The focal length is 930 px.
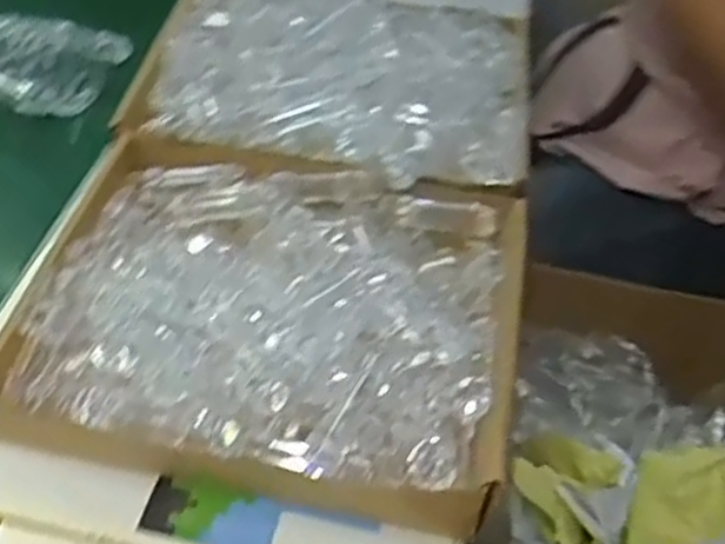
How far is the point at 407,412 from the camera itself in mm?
561

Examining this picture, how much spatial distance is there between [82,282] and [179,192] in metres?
0.14

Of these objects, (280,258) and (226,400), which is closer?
(226,400)

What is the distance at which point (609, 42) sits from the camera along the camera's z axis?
3.325ft

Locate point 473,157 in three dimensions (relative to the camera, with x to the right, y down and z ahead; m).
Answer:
(0.082, -0.085, 0.719)

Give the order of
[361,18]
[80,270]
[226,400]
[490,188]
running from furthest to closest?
[361,18] > [490,188] > [80,270] > [226,400]

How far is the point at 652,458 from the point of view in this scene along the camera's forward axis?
0.77 metres

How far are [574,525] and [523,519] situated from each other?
52mm

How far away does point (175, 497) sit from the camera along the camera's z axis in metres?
0.53

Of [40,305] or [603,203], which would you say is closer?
[40,305]

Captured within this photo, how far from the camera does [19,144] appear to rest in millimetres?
838

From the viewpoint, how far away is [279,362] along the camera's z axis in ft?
1.79

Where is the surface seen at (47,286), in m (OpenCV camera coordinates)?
(-0.197, 0.009, 0.569)

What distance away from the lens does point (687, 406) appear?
876 mm

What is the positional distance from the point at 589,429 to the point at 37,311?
1.610 feet

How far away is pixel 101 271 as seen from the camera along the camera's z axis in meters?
0.59

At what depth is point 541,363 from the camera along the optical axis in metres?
0.88

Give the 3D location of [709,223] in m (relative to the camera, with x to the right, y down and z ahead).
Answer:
(0.334, -0.046, 0.947)

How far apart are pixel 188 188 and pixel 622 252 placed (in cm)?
47.0

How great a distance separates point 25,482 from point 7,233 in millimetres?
375

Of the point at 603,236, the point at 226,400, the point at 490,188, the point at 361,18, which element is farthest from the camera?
the point at 603,236

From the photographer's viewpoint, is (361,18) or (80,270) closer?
(80,270)

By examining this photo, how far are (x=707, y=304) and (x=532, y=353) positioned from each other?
6.03 inches
